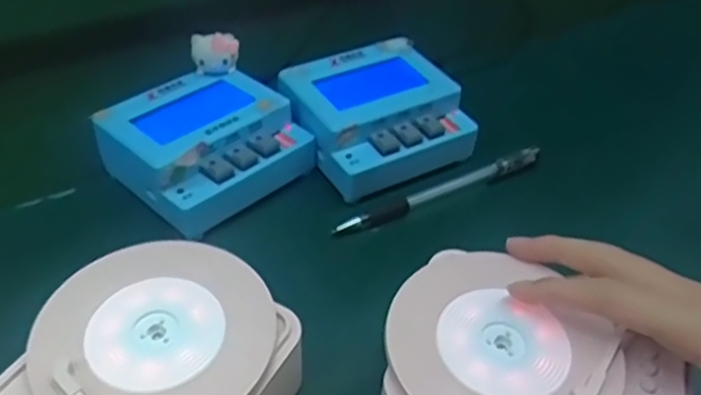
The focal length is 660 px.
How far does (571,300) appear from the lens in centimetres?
28.4

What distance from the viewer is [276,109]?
41.5cm

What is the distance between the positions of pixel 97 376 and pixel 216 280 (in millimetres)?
65

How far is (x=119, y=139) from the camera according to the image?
0.39 meters

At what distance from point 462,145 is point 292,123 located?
0.11 m

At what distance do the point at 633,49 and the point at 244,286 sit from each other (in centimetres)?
74.8

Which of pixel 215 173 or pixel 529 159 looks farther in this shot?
pixel 529 159

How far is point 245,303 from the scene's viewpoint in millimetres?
298

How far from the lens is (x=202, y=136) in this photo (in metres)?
0.39

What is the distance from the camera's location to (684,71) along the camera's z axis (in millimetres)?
818

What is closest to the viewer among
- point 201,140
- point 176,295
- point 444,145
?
point 176,295

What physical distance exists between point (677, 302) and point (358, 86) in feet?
0.80

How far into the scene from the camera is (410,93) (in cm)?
43.4

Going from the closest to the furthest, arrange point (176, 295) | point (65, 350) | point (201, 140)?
point (65, 350) → point (176, 295) → point (201, 140)

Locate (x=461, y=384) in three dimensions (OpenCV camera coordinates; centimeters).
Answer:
(4.6, 7.8, 27.4)

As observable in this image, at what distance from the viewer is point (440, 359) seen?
11.04 inches

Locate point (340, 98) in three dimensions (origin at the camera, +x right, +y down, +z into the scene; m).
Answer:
(-0.006, -0.064, 0.429)

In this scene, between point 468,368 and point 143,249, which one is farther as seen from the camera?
point 143,249

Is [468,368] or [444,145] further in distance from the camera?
[444,145]

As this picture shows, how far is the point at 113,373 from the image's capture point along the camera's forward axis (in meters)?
0.27

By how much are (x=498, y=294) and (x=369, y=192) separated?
134 mm

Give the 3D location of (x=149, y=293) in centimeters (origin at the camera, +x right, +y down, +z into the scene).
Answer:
(-9.0, 4.3, 29.5)

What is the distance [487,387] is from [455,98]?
0.22 meters
